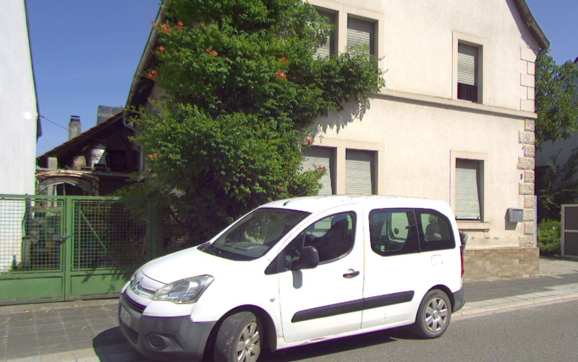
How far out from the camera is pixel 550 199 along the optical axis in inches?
856

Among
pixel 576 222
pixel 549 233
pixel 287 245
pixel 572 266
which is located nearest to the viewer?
pixel 287 245

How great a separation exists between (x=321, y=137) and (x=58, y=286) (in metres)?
5.21

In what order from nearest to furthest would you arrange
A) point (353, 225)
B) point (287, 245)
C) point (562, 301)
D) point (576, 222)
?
1. point (287, 245)
2. point (353, 225)
3. point (562, 301)
4. point (576, 222)

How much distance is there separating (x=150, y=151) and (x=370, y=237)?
12.1 feet

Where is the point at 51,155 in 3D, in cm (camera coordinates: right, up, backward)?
(-856, 87, -1651)

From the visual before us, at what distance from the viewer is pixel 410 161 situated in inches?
388

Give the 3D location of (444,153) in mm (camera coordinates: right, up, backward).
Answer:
(3540, 602, -10239)

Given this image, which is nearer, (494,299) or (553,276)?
(494,299)

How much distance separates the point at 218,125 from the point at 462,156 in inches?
250

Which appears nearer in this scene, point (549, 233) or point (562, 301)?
point (562, 301)

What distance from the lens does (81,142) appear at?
1903cm

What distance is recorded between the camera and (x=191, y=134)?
22.9ft

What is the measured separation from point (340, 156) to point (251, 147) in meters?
2.39

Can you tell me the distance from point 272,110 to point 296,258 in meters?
4.00

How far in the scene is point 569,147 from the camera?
22308 millimetres

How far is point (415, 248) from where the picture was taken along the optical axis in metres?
5.56

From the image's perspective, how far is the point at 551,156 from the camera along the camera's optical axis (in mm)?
23118

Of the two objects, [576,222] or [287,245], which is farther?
[576,222]

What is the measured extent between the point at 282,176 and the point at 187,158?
6.90ft

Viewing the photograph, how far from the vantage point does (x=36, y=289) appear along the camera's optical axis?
6850 mm

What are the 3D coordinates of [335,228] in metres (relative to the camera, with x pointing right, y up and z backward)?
(0.53, -0.52, -5.08)

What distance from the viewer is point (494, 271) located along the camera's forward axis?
1062 cm
